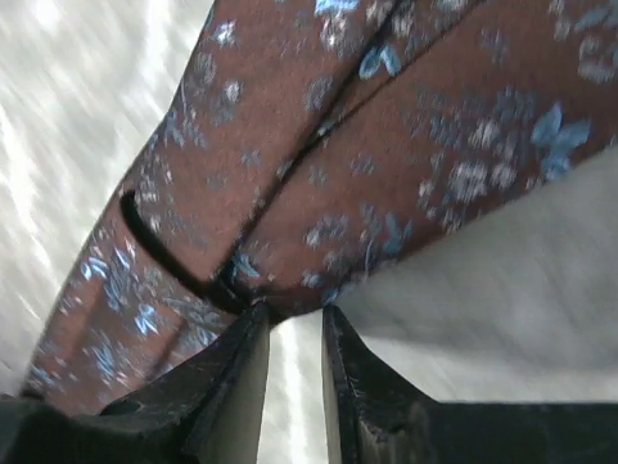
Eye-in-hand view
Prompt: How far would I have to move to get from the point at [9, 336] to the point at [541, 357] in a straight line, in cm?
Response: Around 22.9 cm

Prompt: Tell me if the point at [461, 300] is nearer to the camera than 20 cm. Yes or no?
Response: Yes

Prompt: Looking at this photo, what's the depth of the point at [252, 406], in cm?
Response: Around 12.6 cm

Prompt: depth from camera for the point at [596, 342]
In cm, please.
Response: Around 11.9 cm

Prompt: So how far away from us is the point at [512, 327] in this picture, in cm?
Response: Around 12.6 cm

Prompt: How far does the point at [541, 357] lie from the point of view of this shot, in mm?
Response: Around 127 mm

